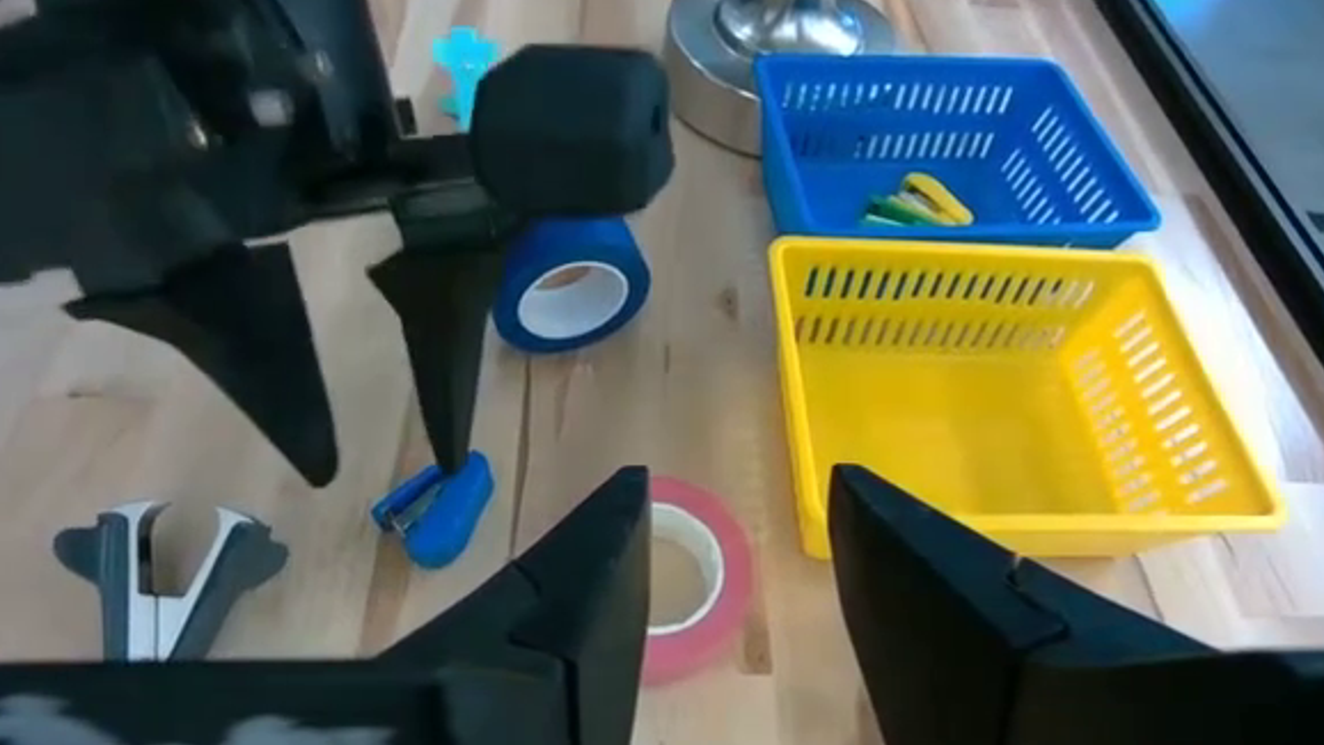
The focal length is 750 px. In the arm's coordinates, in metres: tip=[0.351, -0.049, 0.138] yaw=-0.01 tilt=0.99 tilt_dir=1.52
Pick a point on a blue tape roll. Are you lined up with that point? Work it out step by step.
Blue tape roll: pixel (555, 317)
Spot straight below the gripper: (690, 728)
Offset right in the image ≈ -0.054 m
Offset up in the image ≈ 0.143 m
Image right, in the arm's axes = (cos(yaw), sin(yaw)) = (cos(-0.01), sin(-0.01)) = (1.000, -0.010)
Image up, in the arm's axes = (-sin(yaw), cos(yaw)) = (0.010, 1.000)
Move = offset right × image right + offset up × image up = -0.054 × (1.000, -0.010) + 0.143 × (0.010, 1.000) = (-0.053, 0.144) m
Target = tip + move = (0.351, -0.049) + (-0.053, 0.144) = (0.298, 0.095) m
Length of the move = √((-0.053)² + 0.144²) = 0.153 m
Lined up (within 0.02 m)? 0.153 ≥ 0.02, so no
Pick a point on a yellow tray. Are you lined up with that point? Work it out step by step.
Yellow tray: pixel (993, 372)
Spot straight below the gripper: (690, 728)
Offset right in the image ≈ 0.129 m
Offset up in the image ≈ 0.142 m
Image right, in the arm's axes = (cos(yaw), sin(yaw)) = (cos(-0.01), sin(-0.01)) = (1.000, -0.010)
Image up, in the arm's axes = (-sin(yaw), cos(yaw)) = (0.010, 1.000)
Move = offset right × image right + offset up × image up = 0.129 × (1.000, -0.010) + 0.142 × (0.010, 1.000) = (0.130, 0.141) m
Target = tip + move = (0.351, -0.049) + (0.130, 0.141) = (0.481, 0.092) m
Length of the move = √(0.130² + 0.141²) = 0.192 m
Lined up (within 0.02 m)? 0.192 ≥ 0.02, so no
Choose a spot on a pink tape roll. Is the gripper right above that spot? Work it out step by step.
Pink tape roll: pixel (692, 519)
Spot straight below the gripper: (690, 728)
Offset right in the image ≈ -0.001 m
Offset up in the image ≈ 0.059 m
Image right, in the arm's axes = (cos(yaw), sin(yaw)) = (cos(-0.01), sin(-0.01)) = (1.000, -0.010)
Image up, in the arm's axes = (-sin(yaw), cos(yaw)) = (0.010, 1.000)
Move = offset right × image right + offset up × image up = -0.001 × (1.000, -0.010) + 0.059 × (0.010, 1.000) = (0.000, 0.059) m
Target = tip + move = (0.351, -0.049) + (0.000, 0.059) = (0.351, 0.010) m
Length of the move = √(0.000² + 0.059²) = 0.059 m
Lined up (within 0.02 m)? 0.059 ≥ 0.02, so no
